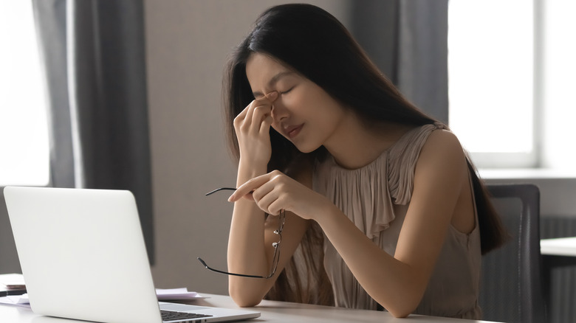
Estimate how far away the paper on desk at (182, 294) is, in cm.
264.8
